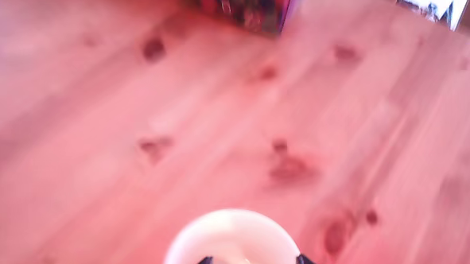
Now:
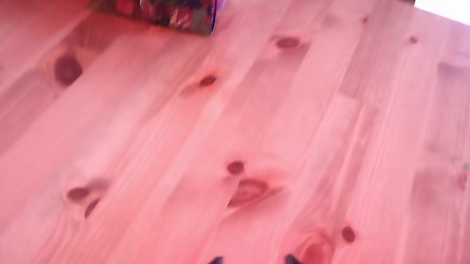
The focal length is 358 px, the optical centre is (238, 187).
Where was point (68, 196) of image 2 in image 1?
[140, 146]
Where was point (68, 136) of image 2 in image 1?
[147, 101]
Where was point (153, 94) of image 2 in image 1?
[220, 79]
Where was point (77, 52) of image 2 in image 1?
[164, 38]
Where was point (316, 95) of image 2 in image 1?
[363, 100]
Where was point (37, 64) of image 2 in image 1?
[131, 43]
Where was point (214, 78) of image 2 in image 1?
[274, 73]
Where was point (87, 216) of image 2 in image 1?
[152, 163]
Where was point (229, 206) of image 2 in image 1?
[269, 176]
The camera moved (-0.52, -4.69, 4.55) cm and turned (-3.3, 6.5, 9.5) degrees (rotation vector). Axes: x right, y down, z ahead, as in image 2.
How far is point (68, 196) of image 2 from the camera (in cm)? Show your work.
In image 1: (140, 146)
Lens distortion: small
Without the rotation = (140, 146) rotated by (3.3, -6.5, -9.5) degrees = (86, 144)
Disparity in y = 144 - 196 = -52 px
Pixels from centre = 144 - 187 = -43 px
Depth = (focal length * move down - pixels from centre * move ahead) / disparity = (358 * (-4.69) - (-43) * 4.55) / (-52) = (-1679.02 - (-195.65)) / (-52) = -1483.37 / (-52) = 28.5 cm
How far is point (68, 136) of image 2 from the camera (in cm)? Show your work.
In image 1: (147, 101)
Lens distortion: small
Without the rotation = (147, 101) rotated by (3.3, -6.5, -9.5) degrees = (85, 96)
Disparity in y = 96 - 136 = -40 px
Pixels from centre = 96 - 187 = -91 px
Depth = (focal length * move down - pixels from centre * move ahead) / disparity = (358 * (-4.69) - (-91) * 4.55) / (-40) = (-1679.02 - (-414.05)) / (-40) = -1264.97 / (-40) = 31.6 cm
